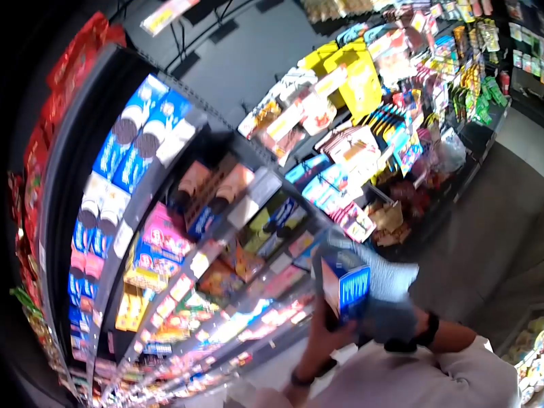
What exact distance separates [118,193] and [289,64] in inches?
25.83

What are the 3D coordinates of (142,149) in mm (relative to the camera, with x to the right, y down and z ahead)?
(-247, -106, 334)

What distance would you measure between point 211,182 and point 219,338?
2.687 ft

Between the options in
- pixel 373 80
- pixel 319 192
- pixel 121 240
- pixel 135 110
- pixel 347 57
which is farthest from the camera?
pixel 319 192

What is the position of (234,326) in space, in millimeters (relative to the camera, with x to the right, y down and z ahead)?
(-191, 564, 851)

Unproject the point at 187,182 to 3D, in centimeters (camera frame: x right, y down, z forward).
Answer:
(-23.0, -6.1, 53.4)

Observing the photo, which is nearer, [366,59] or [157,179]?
[157,179]

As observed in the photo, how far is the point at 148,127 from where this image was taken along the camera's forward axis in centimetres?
32.0

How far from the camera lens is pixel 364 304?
0.865ft

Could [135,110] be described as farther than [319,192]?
No

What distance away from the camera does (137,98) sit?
282 mm

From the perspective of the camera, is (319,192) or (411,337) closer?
(411,337)

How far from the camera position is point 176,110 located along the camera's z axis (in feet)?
1.075

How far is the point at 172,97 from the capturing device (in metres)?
0.311

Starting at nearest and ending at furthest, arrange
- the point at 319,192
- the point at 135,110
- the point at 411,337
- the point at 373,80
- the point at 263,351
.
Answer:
the point at 411,337 < the point at 135,110 < the point at 373,80 < the point at 319,192 < the point at 263,351

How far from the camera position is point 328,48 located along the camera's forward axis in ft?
2.018

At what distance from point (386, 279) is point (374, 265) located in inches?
1.07

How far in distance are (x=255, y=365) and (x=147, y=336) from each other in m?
1.456

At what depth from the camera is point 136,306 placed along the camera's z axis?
24.34 inches

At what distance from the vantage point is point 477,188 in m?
0.947

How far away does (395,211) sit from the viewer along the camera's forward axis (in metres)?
1.137

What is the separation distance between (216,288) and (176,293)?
15.2cm

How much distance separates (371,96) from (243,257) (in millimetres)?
700
